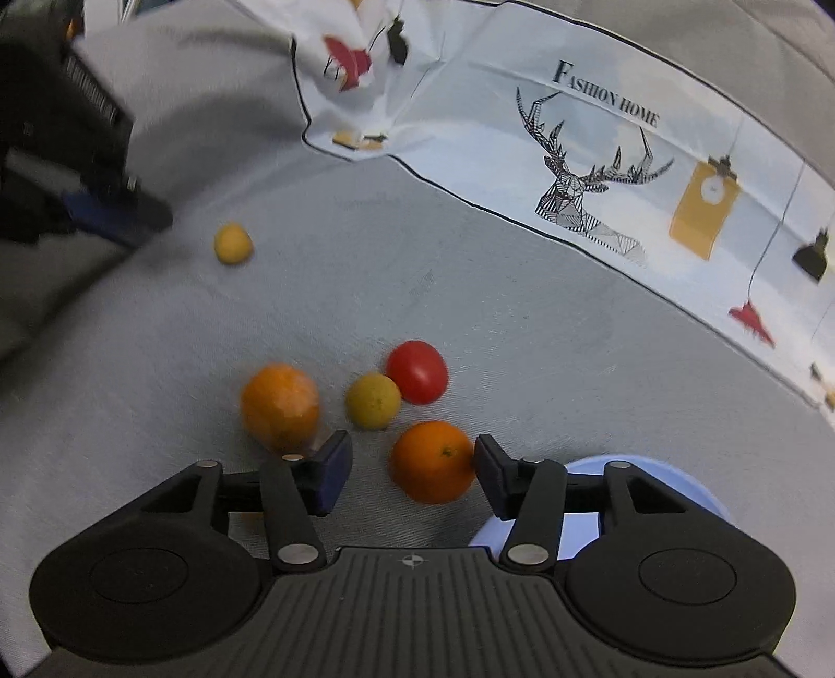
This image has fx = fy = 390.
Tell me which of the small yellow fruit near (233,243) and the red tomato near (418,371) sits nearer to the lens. red tomato
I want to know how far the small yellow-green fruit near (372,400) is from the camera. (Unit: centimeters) 18.5
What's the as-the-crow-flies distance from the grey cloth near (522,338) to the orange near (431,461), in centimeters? 13.6
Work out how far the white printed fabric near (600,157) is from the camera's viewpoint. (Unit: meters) 0.377
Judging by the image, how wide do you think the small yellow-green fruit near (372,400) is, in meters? 0.028
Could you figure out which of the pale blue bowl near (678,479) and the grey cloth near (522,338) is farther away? grey cloth
